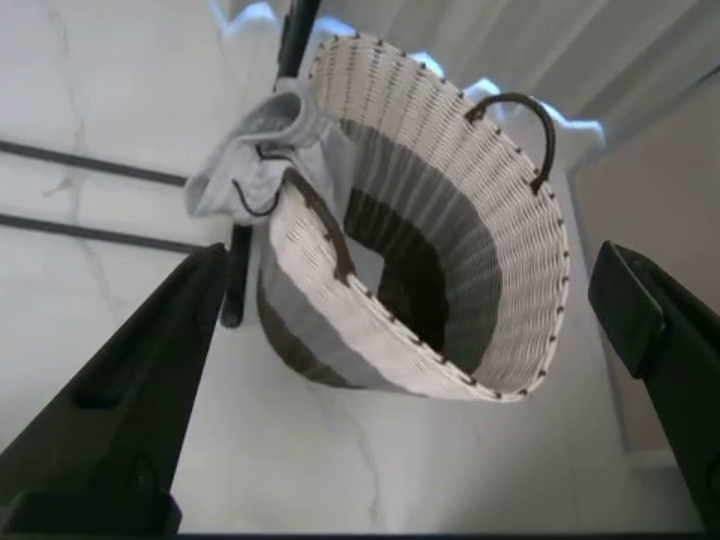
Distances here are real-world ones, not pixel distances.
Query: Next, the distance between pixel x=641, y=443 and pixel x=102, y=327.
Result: 44.4 inches.
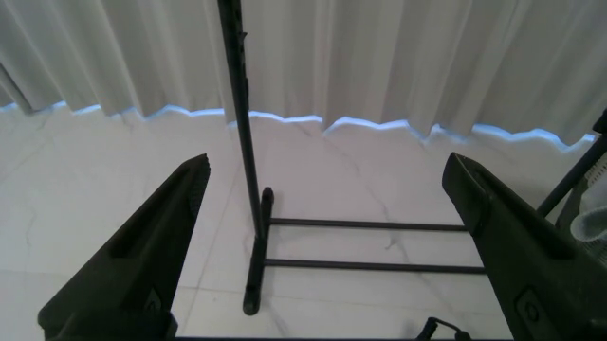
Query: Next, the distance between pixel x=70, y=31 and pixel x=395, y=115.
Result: 51.4 inches.
